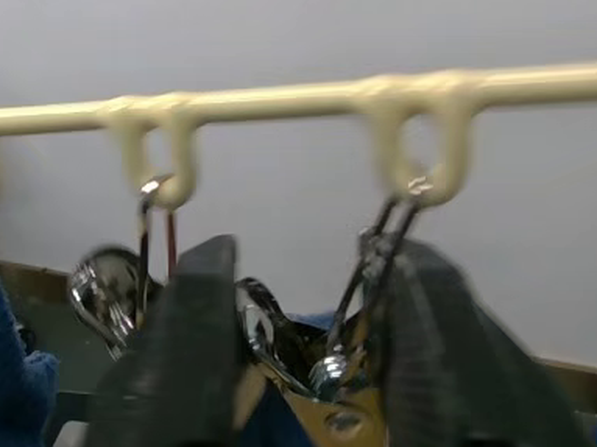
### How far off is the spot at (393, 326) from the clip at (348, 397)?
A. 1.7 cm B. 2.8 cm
A

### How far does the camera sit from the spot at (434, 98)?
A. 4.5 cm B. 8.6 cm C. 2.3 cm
B

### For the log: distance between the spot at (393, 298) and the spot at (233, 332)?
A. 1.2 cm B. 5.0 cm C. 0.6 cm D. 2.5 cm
D

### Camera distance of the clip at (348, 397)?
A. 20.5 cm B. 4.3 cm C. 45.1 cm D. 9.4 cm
D

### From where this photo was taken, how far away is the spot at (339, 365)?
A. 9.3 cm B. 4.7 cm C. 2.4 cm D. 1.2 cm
A

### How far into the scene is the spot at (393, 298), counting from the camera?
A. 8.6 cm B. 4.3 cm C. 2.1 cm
A

